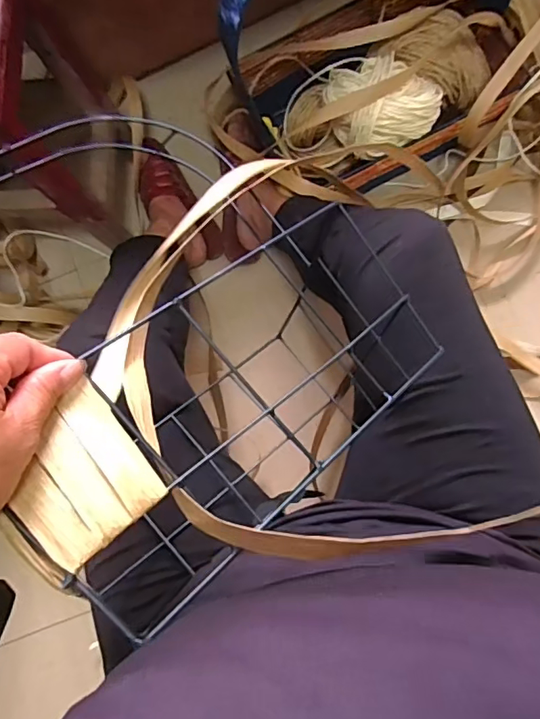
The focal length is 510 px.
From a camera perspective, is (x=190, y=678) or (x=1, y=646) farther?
(x=1, y=646)

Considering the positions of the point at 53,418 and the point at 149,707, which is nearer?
the point at 149,707

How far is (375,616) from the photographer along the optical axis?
0.227 m

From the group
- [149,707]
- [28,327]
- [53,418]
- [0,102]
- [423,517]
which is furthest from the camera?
[28,327]

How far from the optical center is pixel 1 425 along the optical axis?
9.68 inches

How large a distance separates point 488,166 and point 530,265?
0.653 ft

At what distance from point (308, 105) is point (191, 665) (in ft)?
2.683

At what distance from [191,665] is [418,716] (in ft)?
0.318

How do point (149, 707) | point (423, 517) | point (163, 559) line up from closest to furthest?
point (149, 707)
point (423, 517)
point (163, 559)

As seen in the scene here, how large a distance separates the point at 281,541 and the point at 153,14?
0.940m

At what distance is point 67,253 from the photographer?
97.5 cm

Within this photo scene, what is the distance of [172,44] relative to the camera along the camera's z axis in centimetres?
94.7

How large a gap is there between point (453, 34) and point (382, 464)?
696 millimetres

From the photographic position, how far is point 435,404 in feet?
1.519

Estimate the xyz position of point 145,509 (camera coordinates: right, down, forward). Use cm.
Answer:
(-7.0, 8.5, 28.9)

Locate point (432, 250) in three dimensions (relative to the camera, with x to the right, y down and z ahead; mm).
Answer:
(153, -103, 486)

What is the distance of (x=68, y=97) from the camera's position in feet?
2.476

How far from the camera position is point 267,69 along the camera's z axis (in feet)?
2.860

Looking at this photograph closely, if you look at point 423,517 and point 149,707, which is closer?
point 149,707

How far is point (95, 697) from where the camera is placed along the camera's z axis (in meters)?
0.236

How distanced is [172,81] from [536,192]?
70.6 cm

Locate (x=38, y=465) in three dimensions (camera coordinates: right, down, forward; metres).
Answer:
(-0.126, 0.058, 0.281)

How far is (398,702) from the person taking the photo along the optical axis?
19.5cm
